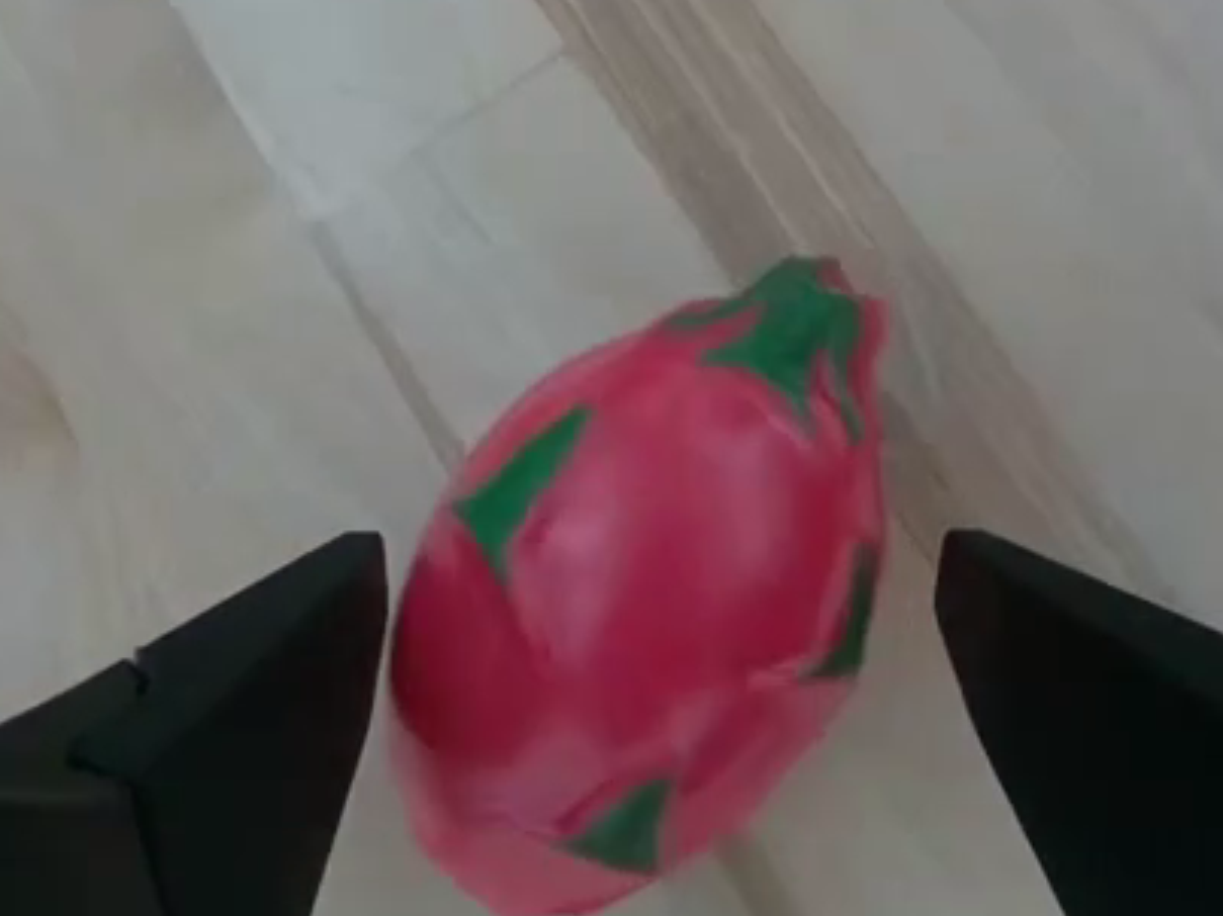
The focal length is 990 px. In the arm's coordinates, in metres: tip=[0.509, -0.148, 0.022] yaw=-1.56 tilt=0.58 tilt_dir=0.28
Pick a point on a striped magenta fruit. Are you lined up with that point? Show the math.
Striped magenta fruit: at (629, 632)
Spot straight below the gripper: (672, 583)
Gap right in the picture ≈ -0.002 m
Gap up in the picture ≈ -0.005 m
Picture right, in the arm's axes = (cos(yaw), sin(yaw)) = (cos(-1.56), sin(-1.56)) = (0.011, -1.000)
Picture up, in the arm's axes = (-sin(yaw), cos(yaw)) = (1.000, 0.011)
Move = gap right · picture right + gap up · picture up = -0.002 · (0.011, -1.000) + (-0.005) · (1.000, 0.011) = (-0.005, 0.002) m
New position = tip + move = (0.509, -0.148) + (-0.005, 0.002) = (0.504, -0.146) m
Distance to move = √((-0.005)² + 0.002²) = 0.005 m
Lined up (within 0.02 m)? 0.005 < 0.02, so yes
